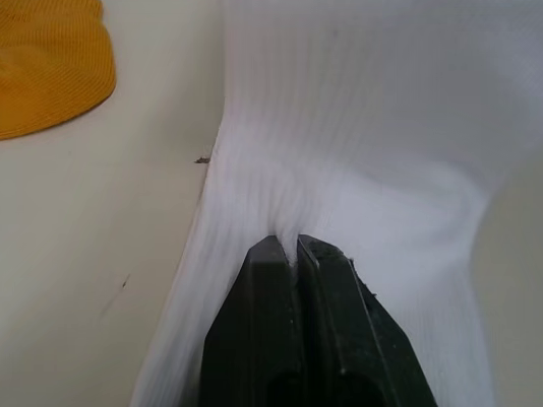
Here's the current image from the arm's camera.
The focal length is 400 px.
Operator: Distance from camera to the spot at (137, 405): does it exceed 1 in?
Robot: Yes.
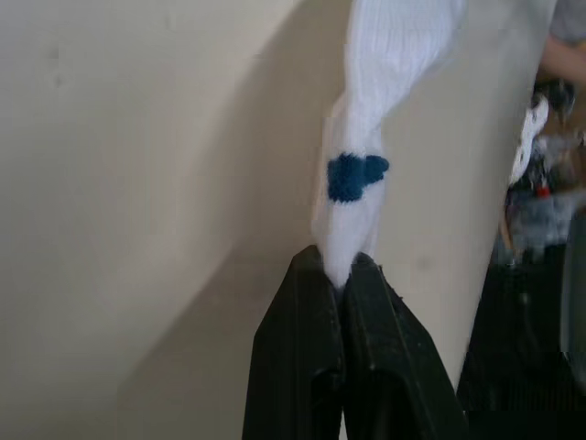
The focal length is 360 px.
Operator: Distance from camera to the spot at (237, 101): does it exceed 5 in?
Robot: No.
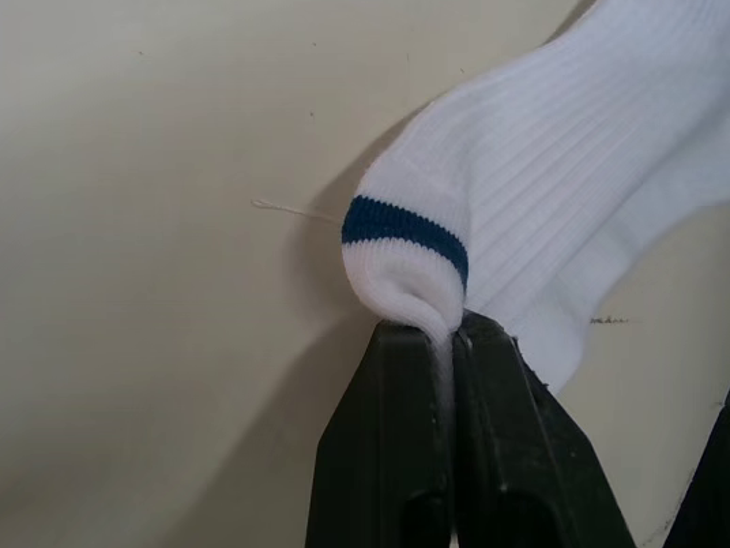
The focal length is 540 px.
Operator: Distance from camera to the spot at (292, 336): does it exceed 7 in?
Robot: No.
